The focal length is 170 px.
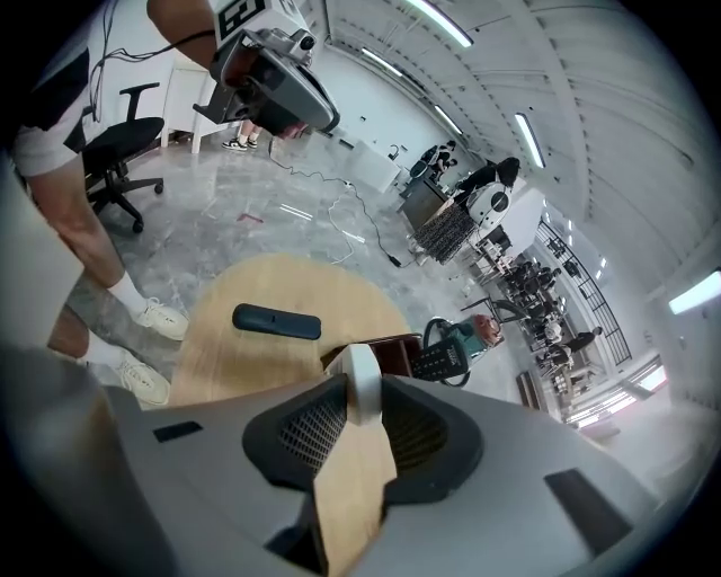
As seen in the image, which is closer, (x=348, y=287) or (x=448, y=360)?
(x=448, y=360)

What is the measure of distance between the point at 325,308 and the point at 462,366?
27.7cm

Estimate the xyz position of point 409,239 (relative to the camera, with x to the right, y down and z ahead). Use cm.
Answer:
(65.3, -72.0, 230.8)

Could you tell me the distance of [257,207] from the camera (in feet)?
3.346

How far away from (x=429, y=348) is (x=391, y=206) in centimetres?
300.7

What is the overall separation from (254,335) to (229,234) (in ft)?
2.892

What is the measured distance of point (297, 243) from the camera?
41.72 inches

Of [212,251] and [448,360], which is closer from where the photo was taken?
[448,360]

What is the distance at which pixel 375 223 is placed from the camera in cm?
193.8

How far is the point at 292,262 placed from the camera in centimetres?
37.8

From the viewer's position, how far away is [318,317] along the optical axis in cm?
33.8

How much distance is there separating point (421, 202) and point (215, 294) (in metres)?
2.620

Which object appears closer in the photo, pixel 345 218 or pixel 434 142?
pixel 345 218

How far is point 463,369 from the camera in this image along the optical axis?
0.179 metres

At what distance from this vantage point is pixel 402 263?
1.754 metres

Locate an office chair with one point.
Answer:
(118,141)

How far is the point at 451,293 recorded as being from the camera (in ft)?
6.890

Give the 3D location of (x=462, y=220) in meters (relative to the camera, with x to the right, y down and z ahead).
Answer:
(1.015, -0.718, 1.528)
